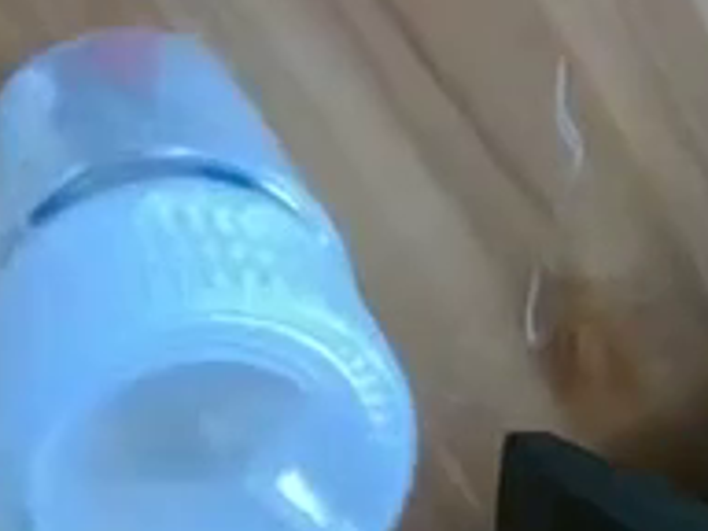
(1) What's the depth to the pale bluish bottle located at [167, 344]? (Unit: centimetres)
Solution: It's about 7.7 centimetres away.
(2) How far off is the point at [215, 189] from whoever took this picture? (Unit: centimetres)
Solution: Depth: 9.2 centimetres.
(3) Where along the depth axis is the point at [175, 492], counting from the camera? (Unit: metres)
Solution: The camera is 0.082 metres from the point at [175, 492].
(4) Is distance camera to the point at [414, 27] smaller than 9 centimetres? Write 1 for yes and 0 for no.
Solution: 0
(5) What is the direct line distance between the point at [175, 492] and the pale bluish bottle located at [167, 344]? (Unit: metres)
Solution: Looks like 0.011 metres.
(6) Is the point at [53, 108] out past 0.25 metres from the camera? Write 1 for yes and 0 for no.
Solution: 0
